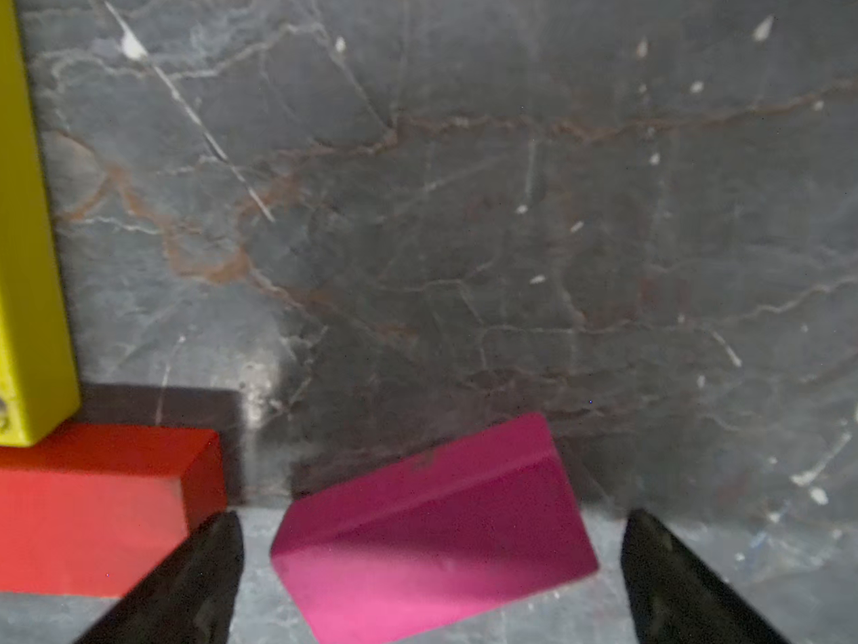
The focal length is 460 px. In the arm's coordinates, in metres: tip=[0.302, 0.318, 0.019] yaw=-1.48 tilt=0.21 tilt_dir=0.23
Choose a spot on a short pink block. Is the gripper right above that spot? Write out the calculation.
Short pink block: at (433, 539)
Spot straight below the gripper: (445, 534)
Error right in the picture ~ -0.002 m
Error up in the picture ~ 0.006 m
Picture right, in the arm's axes = (cos(yaw), sin(yaw)) = (cos(-1.48), sin(-1.48)) = (0.091, -0.996)
Picture up, in the arm's axes = (-sin(yaw), cos(yaw)) = (0.996, 0.091)
Move = error right * picture right + error up * picture up = -0.002 * (0.091, -0.996) + 0.006 * (0.996, 0.091) = (0.006, 0.003) m
New position = tip + move = (0.302, 0.318) + (0.006, 0.003) = (0.308, 0.321) m
Length of the move = sqrt(0.006**2 + 0.003**2) = 0.007 m
Lined up (within 0.02 m)? 0.007 < 0.02, so yes
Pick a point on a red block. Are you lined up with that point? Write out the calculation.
Red block: at (63, 517)
Spot straight below the gripper: (445, 534)
Error right in the picture ~ -0.071 m
Error up in the picture ~ 0.010 m
Picture right, in the arm's axes = (cos(yaw), sin(yaw)) = (cos(-1.48), sin(-1.48)) = (0.091, -0.996)
Picture up, in the arm's axes = (-sin(yaw), cos(yaw)) = (0.996, 0.091)
Move = error right * picture right + error up * picture up = -0.071 * (0.091, -0.996) + 0.010 * (0.996, 0.091) = (0.003, 0.072) m
New position = tip + move = (0.302, 0.318) + (0.003, 0.072) = (0.305, 0.390) m
Length of the move = sqrt(0.003**2 + 0.072**2) = 0.072 m
Lined up (within 0.02 m)? 0.072 >= 0.02, so no
